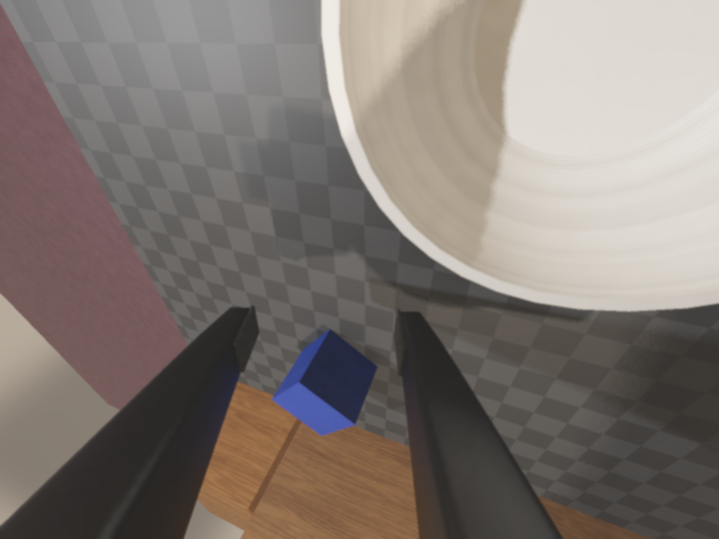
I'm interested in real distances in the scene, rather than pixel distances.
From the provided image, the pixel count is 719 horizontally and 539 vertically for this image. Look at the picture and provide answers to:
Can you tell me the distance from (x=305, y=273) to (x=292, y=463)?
44.0cm

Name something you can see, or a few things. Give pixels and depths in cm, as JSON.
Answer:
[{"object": "bowl", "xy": [540, 140], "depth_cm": 7.5}, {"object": "cube", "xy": [327, 384], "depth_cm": 13.9}]

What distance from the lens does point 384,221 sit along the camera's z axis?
0.354 feet

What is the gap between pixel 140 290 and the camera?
2140 millimetres

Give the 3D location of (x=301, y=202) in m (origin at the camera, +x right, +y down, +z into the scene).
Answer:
(-0.021, -0.025, 0.116)

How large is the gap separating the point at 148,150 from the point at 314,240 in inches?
3.05

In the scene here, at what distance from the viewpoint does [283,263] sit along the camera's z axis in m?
0.140

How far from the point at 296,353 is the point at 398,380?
0.061m

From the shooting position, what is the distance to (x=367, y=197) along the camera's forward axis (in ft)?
0.344

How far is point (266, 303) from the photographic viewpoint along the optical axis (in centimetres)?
16.3

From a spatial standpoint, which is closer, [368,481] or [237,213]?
[237,213]

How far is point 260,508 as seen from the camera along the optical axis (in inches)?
16.66

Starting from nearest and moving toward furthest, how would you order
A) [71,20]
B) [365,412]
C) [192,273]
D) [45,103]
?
1. [71,20]
2. [192,273]
3. [365,412]
4. [45,103]

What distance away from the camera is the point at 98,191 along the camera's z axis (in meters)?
1.637

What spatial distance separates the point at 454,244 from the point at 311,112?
60 millimetres

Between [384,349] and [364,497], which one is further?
[364,497]

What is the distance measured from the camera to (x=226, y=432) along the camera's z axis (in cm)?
125.9

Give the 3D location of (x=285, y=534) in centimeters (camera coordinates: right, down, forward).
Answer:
(-9.4, 33.7, 40.1)
